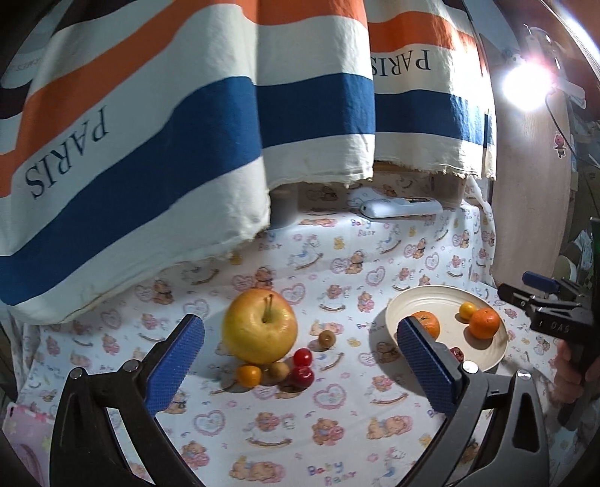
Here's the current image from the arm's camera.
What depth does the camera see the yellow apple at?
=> 23.1 centimeters
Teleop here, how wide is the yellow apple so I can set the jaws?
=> 8.2 centimeters
